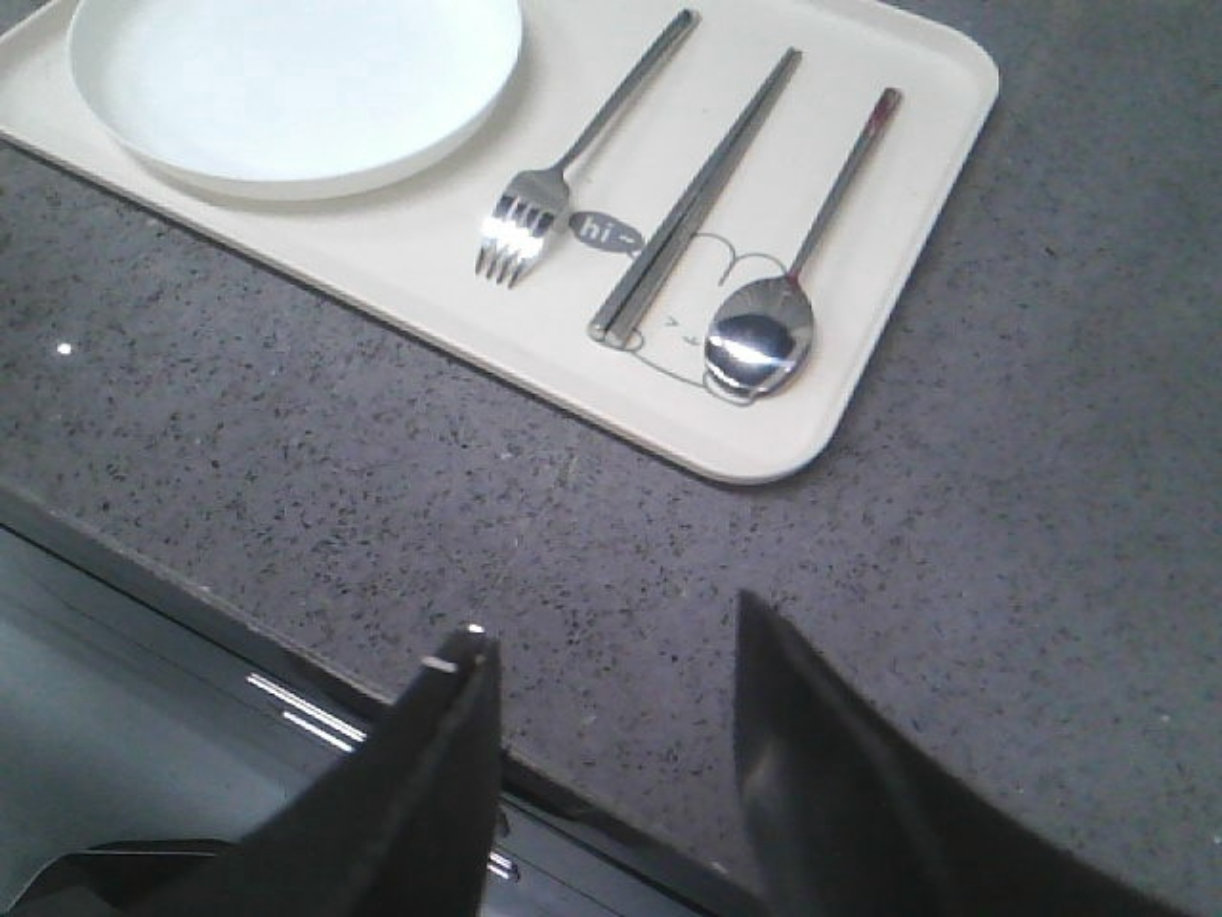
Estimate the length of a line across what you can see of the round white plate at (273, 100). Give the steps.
Physical span ~ 16.0 cm
Edge pixels: (84, 100), (493, 100)
Apparent span = 493 - 84 = 409 px
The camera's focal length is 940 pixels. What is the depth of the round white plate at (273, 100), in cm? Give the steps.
Distance = focal length * physical span / apparent span = 940 * 16.0 / 409 = 36.8 cm
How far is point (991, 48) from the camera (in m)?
0.449
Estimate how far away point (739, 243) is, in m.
0.373
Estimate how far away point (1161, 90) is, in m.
0.440
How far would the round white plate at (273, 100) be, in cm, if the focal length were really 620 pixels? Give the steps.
Distance = focal length * physical span / apparent span = 620 * 16.0 / 409 = 24.3 cm
